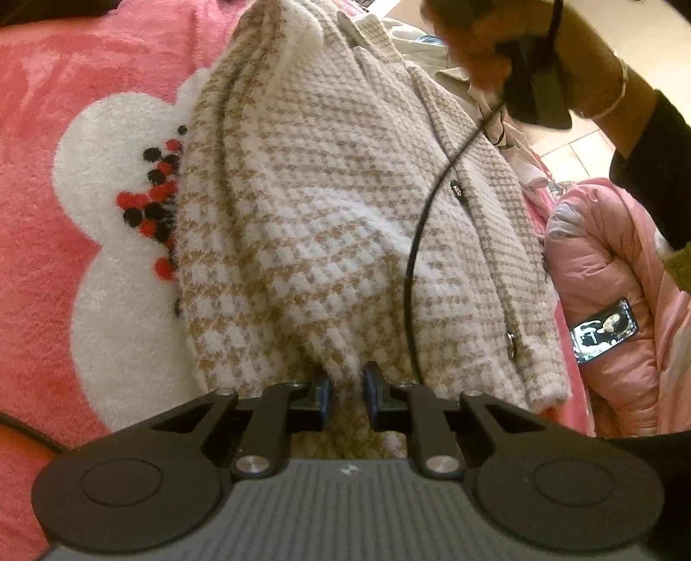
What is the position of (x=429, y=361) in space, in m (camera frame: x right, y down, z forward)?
(0.043, 0.038, 0.166)

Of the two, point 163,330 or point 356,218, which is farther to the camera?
point 356,218

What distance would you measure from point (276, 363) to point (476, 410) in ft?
0.265

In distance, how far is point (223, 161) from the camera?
0.465 feet

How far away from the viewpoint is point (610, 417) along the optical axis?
16.77 inches

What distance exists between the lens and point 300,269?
0.448 feet

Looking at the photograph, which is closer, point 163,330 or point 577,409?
point 163,330

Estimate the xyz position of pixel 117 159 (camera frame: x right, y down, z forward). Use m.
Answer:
(-0.117, -0.066, 0.119)

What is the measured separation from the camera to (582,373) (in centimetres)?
46.2

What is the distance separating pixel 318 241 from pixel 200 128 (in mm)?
87

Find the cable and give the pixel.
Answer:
(410, 276)

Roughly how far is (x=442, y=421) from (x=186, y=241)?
0.118m

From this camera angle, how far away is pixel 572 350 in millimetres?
437

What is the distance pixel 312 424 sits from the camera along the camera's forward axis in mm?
89

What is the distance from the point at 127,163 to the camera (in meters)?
0.123

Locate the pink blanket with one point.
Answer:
[52,130]

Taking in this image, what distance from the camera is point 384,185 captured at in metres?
0.205

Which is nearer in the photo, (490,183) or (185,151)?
(185,151)

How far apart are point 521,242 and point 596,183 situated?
297mm
